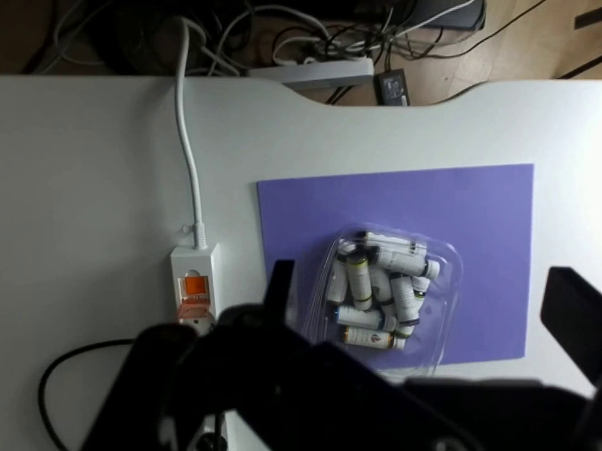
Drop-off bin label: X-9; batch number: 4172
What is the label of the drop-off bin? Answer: The drop-off bin label is X-9.
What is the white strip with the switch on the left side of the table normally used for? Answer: It is used to supply power to several electrical devices from one outlet.
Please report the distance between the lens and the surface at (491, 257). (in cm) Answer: 55.2 cm
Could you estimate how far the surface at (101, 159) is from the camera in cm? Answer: 52.9 cm
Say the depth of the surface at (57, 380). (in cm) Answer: 60.0 cm
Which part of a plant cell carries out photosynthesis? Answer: The chloroplast carries out photosynthesis in a plant cell.
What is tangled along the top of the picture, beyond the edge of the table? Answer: Black and white cables
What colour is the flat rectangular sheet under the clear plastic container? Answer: The sheet is purple.
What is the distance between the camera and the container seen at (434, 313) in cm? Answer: 56.8 cm
